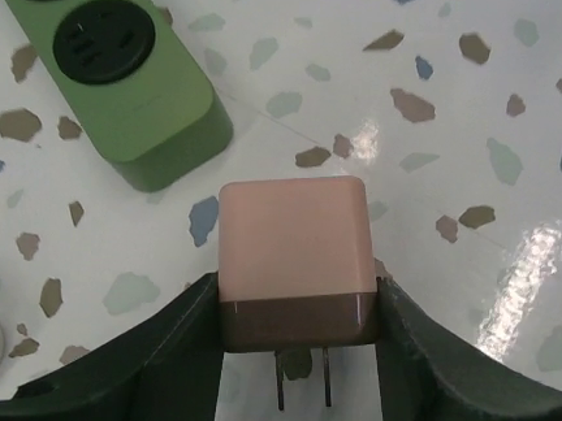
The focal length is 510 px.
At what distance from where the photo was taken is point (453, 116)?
19.8cm

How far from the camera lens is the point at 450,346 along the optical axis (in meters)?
0.090

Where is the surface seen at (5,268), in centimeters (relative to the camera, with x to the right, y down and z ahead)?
(-10.1, 2.1, 19.6)

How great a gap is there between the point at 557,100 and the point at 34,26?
20.5 centimetres

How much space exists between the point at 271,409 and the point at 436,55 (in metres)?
0.153

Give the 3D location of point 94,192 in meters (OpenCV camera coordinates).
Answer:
(-0.071, -0.007, 0.202)

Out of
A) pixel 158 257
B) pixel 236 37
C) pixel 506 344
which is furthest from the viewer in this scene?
pixel 236 37

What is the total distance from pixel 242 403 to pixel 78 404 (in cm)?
11.7

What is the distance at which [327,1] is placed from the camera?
22.0cm

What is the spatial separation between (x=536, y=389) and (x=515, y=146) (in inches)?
5.72

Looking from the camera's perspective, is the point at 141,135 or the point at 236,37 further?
the point at 236,37

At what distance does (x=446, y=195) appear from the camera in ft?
0.617

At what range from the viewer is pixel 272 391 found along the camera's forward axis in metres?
0.173

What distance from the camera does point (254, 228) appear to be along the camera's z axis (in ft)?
0.430

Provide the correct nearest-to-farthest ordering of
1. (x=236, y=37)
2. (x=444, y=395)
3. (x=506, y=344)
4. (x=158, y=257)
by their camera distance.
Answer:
(x=444, y=395), (x=506, y=344), (x=158, y=257), (x=236, y=37)

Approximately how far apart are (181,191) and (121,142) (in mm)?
32

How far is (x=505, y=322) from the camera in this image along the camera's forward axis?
0.564 ft

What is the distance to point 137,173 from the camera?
0.183m

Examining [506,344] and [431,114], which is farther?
[431,114]

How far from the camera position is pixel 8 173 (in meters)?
0.208

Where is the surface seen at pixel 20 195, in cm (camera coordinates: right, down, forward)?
(-10.0, -0.6, 20.4)

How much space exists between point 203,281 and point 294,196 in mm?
33

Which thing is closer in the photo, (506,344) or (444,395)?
(444,395)
